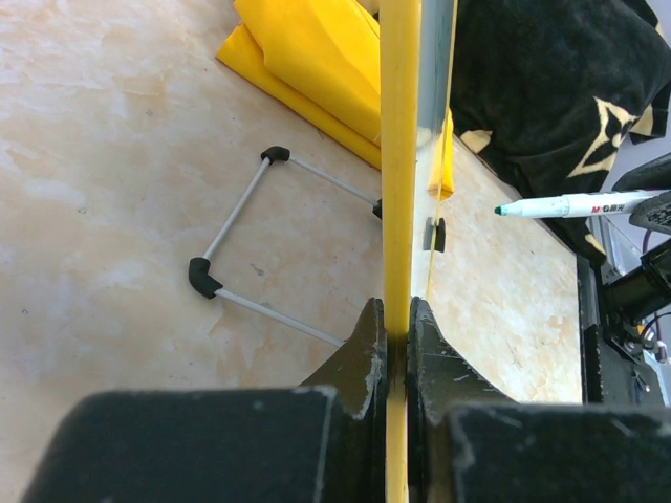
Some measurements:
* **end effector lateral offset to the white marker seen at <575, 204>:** right by 0.075 metres
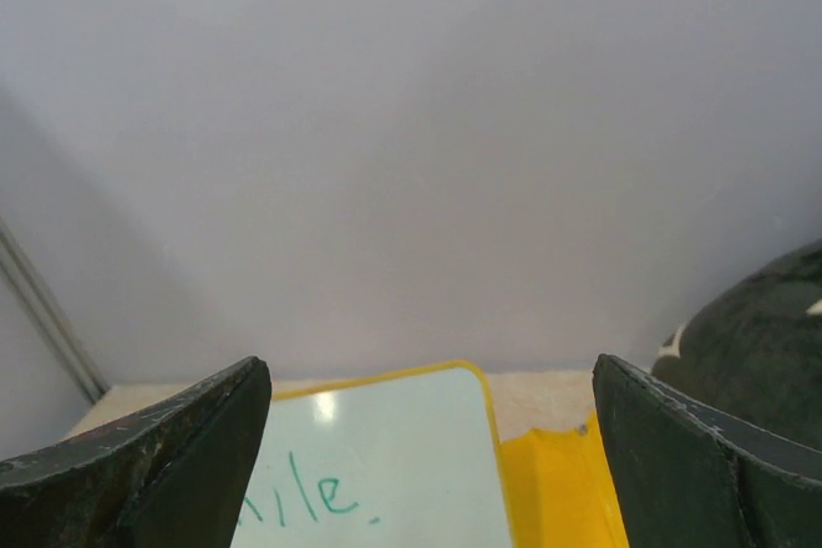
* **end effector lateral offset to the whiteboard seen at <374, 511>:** left by 0.056 metres
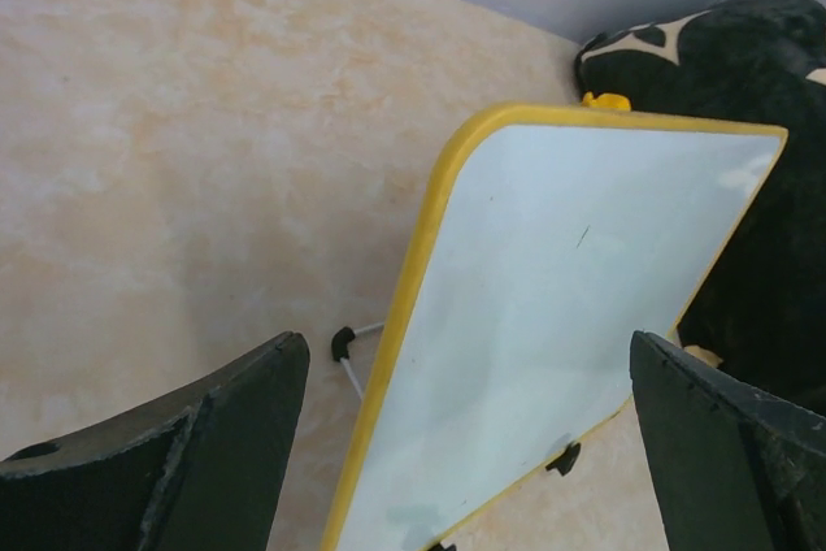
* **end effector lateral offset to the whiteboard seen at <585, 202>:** right by 0.049 metres
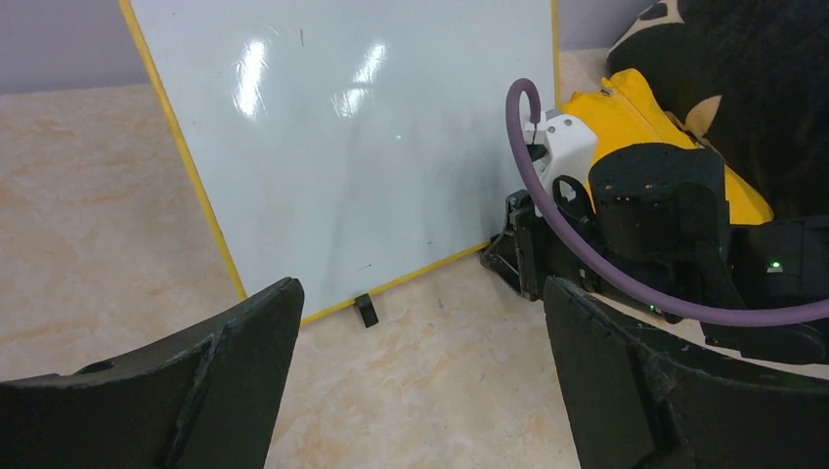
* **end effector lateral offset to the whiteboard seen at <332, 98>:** left by 0.068 metres
